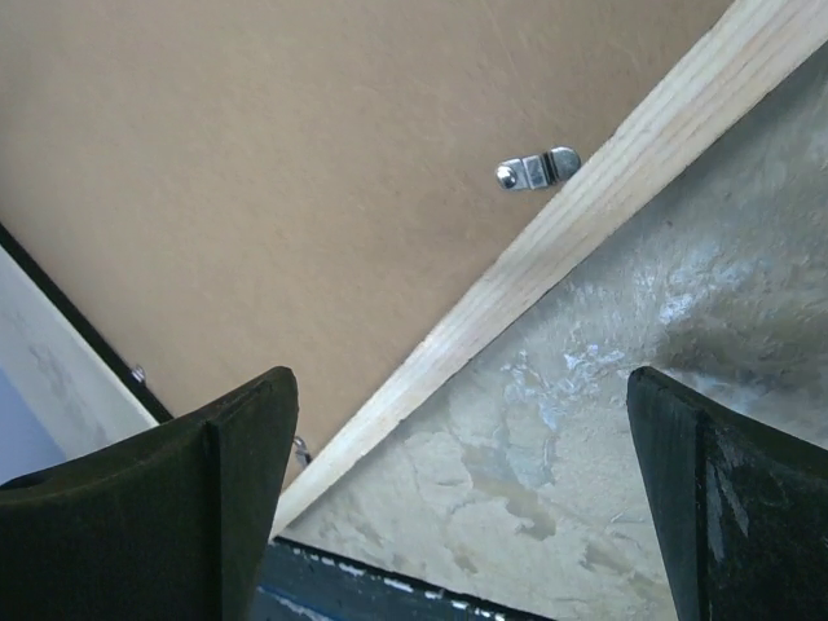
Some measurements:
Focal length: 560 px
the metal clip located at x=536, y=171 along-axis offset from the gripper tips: 3.9 cm.
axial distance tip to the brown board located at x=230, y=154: 9.4 cm.
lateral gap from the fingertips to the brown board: Left 8.6 cm.
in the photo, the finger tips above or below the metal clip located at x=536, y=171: Below.
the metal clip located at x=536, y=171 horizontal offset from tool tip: Right 1.9 cm.
